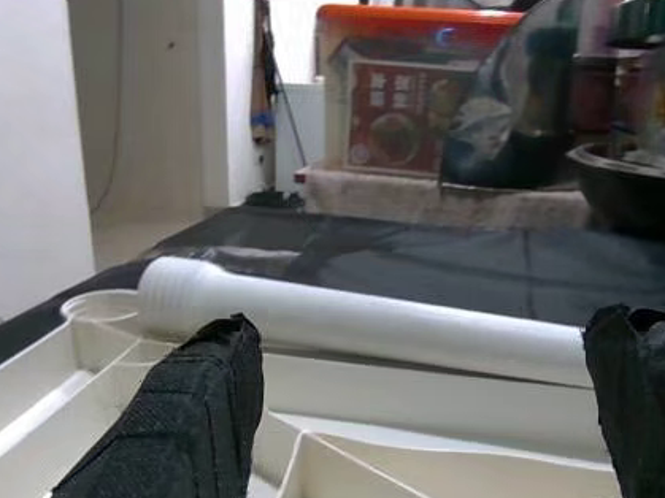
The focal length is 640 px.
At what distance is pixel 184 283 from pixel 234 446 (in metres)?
0.267

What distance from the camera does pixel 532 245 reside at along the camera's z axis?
2.227 ft

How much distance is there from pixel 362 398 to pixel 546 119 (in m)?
0.856

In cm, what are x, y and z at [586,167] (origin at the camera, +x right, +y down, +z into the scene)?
(32.2, -10.3, 79.9)

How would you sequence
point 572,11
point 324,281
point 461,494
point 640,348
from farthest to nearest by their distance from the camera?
1. point 572,11
2. point 324,281
3. point 461,494
4. point 640,348

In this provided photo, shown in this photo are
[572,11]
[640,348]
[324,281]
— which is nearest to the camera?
[640,348]

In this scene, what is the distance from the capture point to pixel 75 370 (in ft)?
1.188

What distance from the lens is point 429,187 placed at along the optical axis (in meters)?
1.056

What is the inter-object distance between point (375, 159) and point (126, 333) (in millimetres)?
792

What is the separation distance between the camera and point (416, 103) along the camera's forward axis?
1060 mm

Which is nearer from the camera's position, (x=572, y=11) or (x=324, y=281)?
(x=324, y=281)

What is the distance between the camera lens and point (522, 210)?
1.020 metres

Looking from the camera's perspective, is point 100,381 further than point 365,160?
No

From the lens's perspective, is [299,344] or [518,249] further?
[518,249]

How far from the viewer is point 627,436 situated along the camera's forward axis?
87mm

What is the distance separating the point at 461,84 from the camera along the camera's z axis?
3.390 feet

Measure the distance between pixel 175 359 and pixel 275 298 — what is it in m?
0.248

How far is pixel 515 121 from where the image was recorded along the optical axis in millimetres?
1021

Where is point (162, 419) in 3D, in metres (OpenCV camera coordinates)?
(-0.019, 0.020, 0.074)

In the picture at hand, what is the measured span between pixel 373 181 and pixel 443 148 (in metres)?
0.127

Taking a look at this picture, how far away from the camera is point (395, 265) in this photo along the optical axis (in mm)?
604

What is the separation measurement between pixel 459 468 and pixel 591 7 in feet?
3.136

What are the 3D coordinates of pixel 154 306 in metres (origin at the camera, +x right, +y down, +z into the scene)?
(-0.094, 0.031, 0.346)
